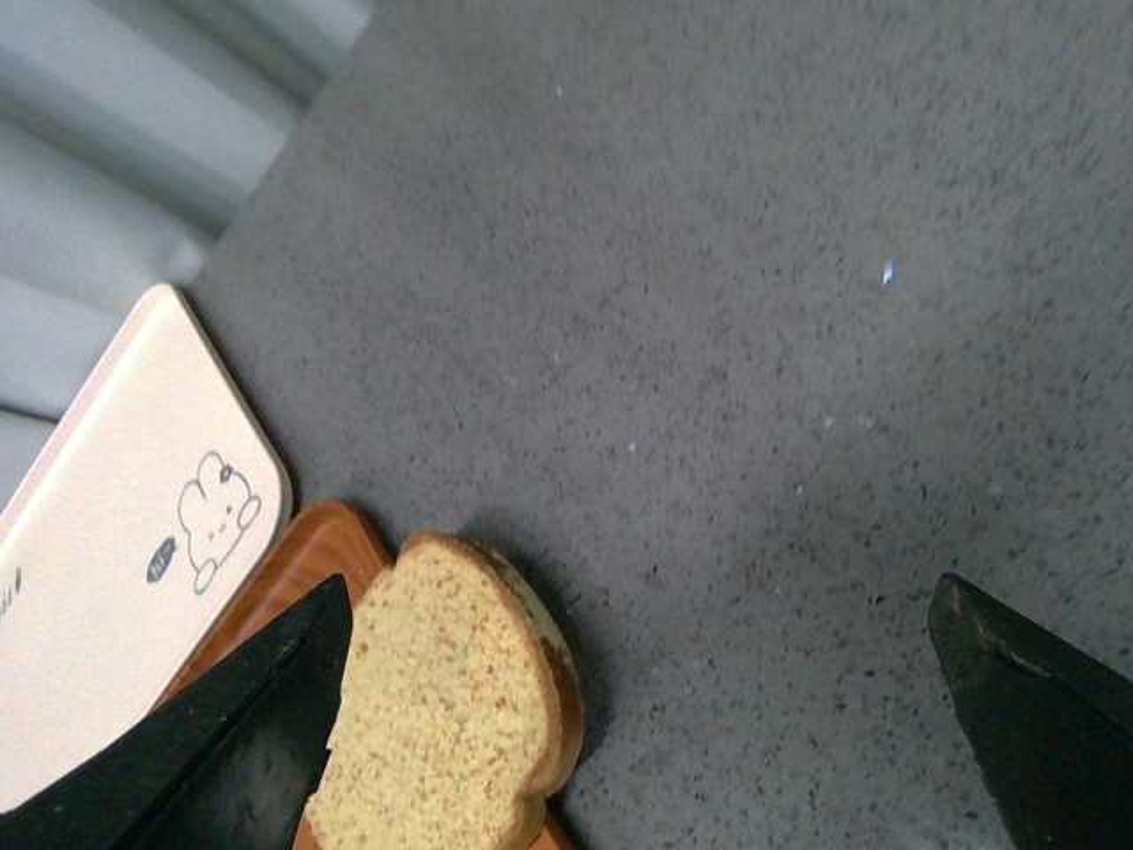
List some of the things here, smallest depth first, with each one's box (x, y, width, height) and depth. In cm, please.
bread slice: [306, 533, 276, 317], 24.3 cm
brown wooden cutting board: [163, 501, 409, 349], 35.5 cm
white plastic cutting board: [0, 285, 290, 526], 45.3 cm

